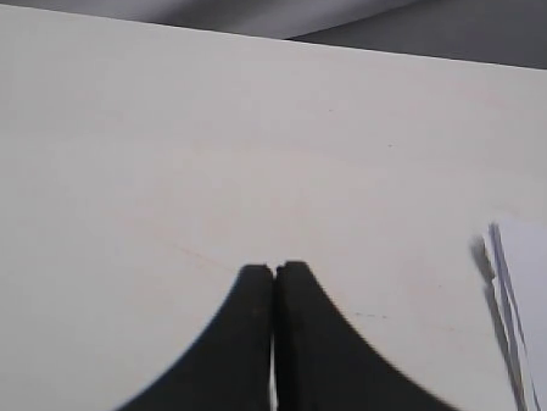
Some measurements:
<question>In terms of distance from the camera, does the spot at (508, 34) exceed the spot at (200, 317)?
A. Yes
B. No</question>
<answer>A</answer>
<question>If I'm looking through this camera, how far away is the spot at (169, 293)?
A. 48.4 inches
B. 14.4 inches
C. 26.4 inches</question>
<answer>B</answer>
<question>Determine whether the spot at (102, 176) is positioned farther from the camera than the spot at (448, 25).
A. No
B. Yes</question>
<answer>A</answer>
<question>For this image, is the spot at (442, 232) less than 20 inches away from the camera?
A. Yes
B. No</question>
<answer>A</answer>
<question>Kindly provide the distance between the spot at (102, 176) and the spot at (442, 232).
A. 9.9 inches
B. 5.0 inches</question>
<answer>A</answer>
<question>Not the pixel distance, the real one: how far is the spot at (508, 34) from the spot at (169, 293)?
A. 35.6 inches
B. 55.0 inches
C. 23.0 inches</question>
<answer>A</answer>
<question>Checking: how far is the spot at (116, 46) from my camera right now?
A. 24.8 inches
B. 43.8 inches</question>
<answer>A</answer>
